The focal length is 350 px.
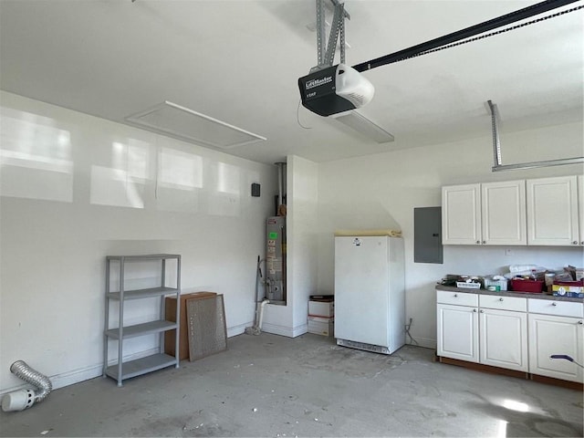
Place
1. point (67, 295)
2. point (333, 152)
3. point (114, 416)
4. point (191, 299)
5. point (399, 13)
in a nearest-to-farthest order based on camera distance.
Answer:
point (399, 13) < point (114, 416) < point (67, 295) < point (191, 299) < point (333, 152)

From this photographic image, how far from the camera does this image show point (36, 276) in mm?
3369

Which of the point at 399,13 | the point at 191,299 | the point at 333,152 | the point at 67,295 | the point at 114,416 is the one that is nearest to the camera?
the point at 399,13

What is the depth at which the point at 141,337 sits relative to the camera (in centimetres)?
421

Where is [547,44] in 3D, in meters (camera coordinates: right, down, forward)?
(1.75, -1.19, 2.42)

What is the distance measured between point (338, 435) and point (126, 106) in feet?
11.5

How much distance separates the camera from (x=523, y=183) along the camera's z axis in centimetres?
390

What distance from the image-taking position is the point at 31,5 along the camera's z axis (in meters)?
2.07

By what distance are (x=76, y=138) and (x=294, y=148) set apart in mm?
2670

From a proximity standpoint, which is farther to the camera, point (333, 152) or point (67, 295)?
point (333, 152)

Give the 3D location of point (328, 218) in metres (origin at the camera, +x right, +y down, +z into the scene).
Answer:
(0.62, -0.01, 5.93)

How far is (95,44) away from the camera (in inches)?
96.7

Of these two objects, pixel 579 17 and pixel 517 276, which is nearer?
pixel 579 17

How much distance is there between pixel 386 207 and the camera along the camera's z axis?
532 centimetres

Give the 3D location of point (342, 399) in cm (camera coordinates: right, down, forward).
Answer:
(46, 165, 325)

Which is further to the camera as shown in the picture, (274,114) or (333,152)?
(333,152)

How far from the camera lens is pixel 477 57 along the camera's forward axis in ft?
8.52

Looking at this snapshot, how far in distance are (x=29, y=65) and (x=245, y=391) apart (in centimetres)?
332

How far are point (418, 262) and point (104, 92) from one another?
4273mm

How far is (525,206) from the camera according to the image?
153 inches

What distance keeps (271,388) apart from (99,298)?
2078 millimetres

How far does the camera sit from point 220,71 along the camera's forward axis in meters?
2.84

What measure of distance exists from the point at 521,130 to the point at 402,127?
1462mm
